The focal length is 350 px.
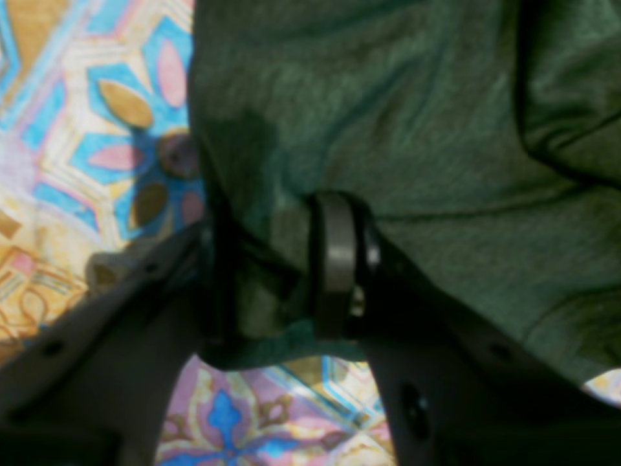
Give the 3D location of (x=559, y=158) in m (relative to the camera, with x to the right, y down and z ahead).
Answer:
(0.085, -0.026, 0.126)

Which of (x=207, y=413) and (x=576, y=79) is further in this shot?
(x=207, y=413)

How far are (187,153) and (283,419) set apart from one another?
0.120 m

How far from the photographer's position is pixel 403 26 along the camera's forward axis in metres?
0.105

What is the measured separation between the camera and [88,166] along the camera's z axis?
109 mm

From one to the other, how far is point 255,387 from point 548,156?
0.462 feet

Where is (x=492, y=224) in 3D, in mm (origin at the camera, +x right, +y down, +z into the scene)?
(64, -3, 128)

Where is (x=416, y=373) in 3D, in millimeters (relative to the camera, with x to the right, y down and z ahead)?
(23, 30, 77)

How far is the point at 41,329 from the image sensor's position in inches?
4.80

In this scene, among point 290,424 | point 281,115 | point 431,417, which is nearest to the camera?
point 431,417

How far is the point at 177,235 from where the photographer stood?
3.80 inches

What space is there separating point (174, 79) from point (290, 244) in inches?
2.45

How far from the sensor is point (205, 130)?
0.334 feet

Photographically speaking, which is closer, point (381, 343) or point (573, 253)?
point (381, 343)

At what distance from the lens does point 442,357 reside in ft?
0.223

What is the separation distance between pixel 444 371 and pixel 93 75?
12.2cm

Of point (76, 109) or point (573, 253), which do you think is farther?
point (573, 253)

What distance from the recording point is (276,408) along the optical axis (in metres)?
0.152

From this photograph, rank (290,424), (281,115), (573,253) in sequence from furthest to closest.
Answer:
(290,424) → (573,253) → (281,115)

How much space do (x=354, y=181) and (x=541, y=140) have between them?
0.217ft

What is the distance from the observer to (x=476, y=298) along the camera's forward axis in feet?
0.442

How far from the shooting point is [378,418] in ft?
0.538
